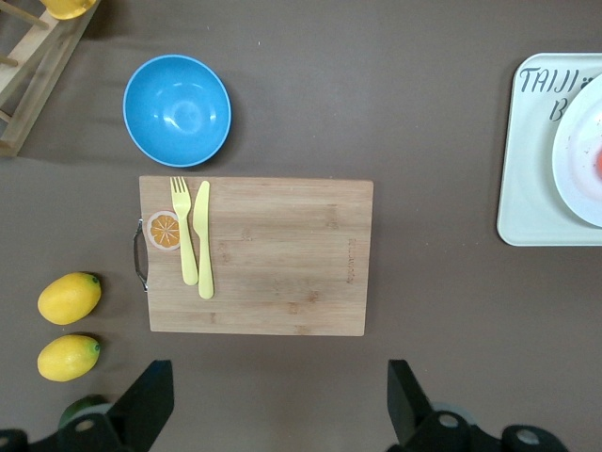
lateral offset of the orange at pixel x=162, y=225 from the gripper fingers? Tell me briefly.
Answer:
Should be 19.2 centimetres to the left.
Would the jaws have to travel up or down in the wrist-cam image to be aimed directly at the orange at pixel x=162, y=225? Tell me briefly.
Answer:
Looks like up.
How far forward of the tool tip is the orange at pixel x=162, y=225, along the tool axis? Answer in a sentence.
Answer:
That'd be 35.9 centimetres.
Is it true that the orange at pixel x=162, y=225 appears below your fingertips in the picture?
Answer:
No.
